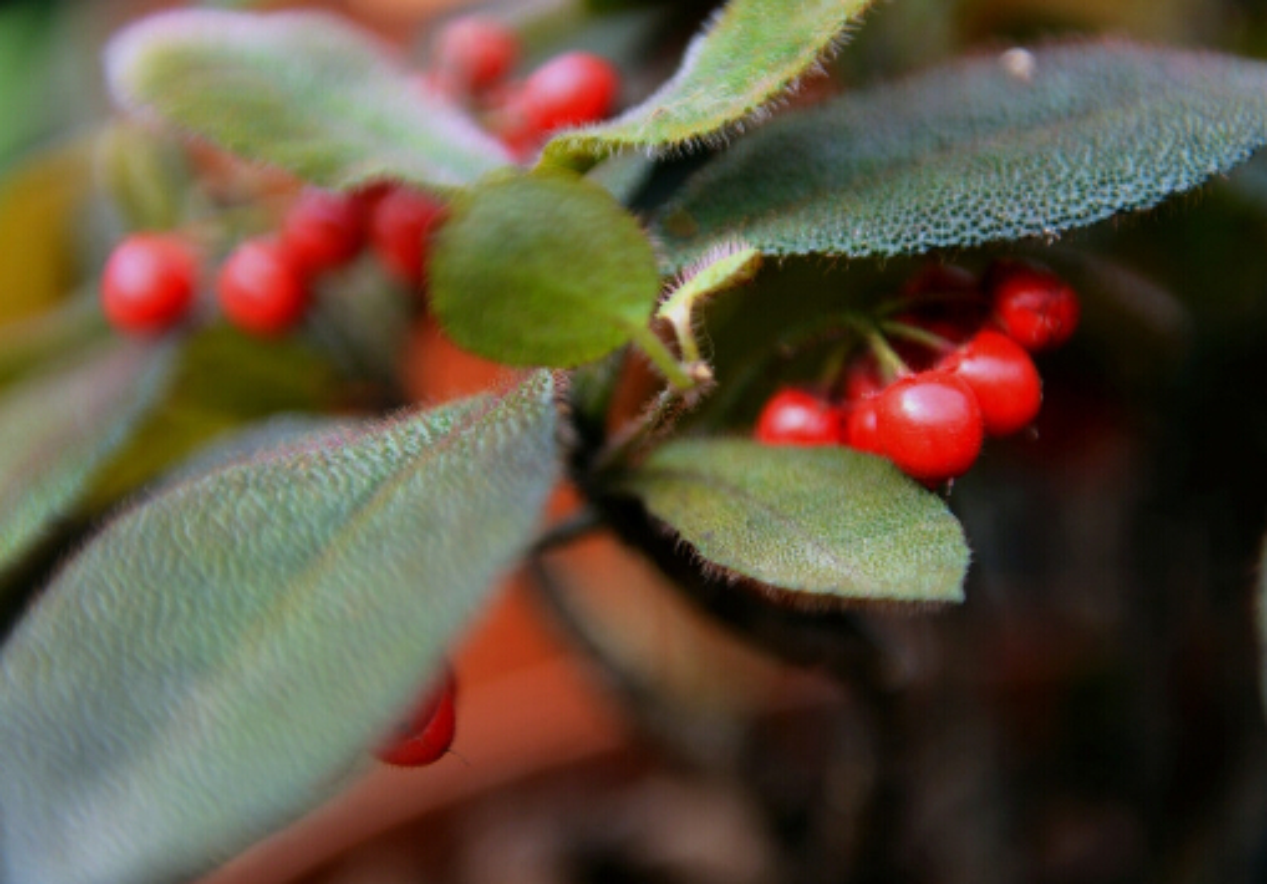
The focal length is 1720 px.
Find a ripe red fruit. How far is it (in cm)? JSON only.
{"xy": [929, 424], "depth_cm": 9.9}
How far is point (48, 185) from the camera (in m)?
0.166
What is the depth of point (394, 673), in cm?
8.4
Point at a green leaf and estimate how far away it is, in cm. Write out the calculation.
Location: (297, 95)
Endpoints: (113, 41), (506, 160)
Size in pixels = √((506 - 113)² + (160 - 41)²) = 411 px
Actual size ≈ 2.9 cm
Depth = focal length × actual size / size in pixels = 1720 × 2.9 / 411 = 12.1 cm
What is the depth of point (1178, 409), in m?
0.153
